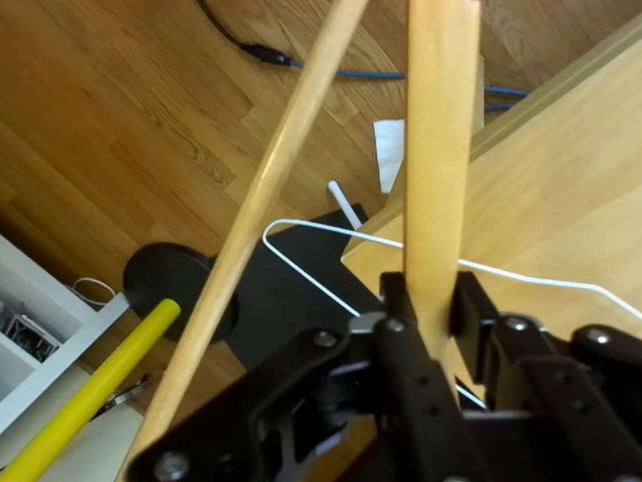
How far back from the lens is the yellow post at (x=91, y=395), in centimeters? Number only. 106.2
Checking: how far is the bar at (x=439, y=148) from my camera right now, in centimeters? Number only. 14.1
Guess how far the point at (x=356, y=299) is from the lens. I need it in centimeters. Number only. 123.2
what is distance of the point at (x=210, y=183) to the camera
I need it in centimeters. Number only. 126.4
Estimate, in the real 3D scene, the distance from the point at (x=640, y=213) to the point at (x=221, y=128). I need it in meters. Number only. 1.048
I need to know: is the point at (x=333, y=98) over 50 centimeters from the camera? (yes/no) Yes.
